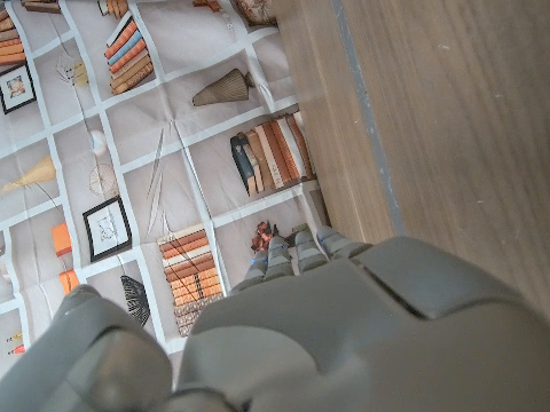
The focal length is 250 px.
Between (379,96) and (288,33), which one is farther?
(288,33)

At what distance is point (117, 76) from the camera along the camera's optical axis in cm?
54.4

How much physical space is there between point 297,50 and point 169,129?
0.288 metres

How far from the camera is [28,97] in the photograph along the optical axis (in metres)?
0.540

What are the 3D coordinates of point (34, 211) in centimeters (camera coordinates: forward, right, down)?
(50.3, -54.3, 1.0)

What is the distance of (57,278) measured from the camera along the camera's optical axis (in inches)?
18.93

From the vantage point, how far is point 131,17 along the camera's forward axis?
548mm

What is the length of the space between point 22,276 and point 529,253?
76.8 centimetres

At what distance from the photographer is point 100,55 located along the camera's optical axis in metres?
0.551

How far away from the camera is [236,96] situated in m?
0.533

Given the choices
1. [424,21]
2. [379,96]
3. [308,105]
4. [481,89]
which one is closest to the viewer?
[481,89]

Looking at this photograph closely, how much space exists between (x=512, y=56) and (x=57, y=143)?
72.3 centimetres

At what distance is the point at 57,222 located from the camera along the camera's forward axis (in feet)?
1.636

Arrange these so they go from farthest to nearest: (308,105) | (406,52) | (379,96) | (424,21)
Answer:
(308,105) > (379,96) > (406,52) > (424,21)

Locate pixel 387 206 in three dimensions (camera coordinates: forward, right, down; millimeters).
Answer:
(270, 108, 1)

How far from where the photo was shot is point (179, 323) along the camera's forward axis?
0.467 m

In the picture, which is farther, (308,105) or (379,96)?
(308,105)

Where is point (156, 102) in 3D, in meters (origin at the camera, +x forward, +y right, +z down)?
(0.532, -0.262, -0.209)

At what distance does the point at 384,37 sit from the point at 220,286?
41.4 centimetres

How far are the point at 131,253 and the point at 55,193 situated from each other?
0.230 metres

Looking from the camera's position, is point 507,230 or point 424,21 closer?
point 507,230

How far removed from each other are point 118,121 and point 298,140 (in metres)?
0.396

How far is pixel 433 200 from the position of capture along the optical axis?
202mm
